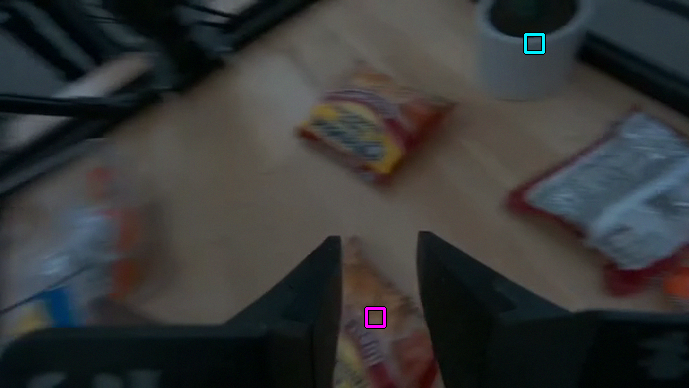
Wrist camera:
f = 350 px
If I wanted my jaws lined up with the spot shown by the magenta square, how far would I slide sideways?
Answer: right: 15mm
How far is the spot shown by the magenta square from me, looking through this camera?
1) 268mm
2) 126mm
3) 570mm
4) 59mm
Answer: 1
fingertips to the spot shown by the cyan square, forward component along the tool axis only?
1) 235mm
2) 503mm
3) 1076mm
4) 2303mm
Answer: 1
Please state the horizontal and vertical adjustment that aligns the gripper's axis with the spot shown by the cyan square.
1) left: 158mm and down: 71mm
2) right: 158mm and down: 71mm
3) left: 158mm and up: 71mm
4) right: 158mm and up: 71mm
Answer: 4
